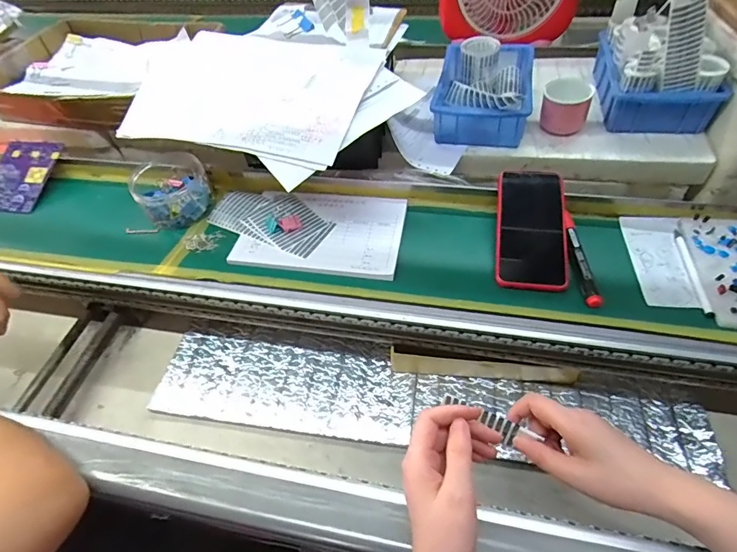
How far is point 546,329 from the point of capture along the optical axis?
449mm

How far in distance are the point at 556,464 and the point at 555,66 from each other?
62.8 centimetres

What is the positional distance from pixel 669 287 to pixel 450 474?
1.124ft

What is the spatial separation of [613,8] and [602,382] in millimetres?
519

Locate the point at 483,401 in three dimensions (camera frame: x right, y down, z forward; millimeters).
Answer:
(137, 150, 514)

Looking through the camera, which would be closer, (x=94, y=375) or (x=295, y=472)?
(x=295, y=472)

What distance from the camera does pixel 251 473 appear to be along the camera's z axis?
0.376 m

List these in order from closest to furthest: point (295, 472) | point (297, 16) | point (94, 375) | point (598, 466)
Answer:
1. point (598, 466)
2. point (295, 472)
3. point (94, 375)
4. point (297, 16)

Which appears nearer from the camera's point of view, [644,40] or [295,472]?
[295,472]

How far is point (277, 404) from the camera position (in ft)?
1.731

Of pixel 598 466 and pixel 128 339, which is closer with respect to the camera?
pixel 598 466

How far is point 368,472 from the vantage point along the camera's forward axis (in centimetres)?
46.9

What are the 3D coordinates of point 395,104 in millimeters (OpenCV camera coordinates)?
(33, -209, 525)

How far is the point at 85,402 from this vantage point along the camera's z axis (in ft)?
1.801

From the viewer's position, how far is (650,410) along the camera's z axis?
0.493m

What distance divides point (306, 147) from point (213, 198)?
18.8 centimetres

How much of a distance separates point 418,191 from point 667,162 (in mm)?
304

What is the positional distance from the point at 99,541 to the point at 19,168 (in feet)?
1.822

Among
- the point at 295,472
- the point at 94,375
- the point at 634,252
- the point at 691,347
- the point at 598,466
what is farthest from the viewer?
the point at 94,375

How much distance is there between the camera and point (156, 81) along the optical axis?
0.609 meters

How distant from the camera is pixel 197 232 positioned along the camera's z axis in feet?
1.890

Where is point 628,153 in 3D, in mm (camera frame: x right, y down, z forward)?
(338, -160, 561)

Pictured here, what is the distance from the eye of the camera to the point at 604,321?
0.449 metres
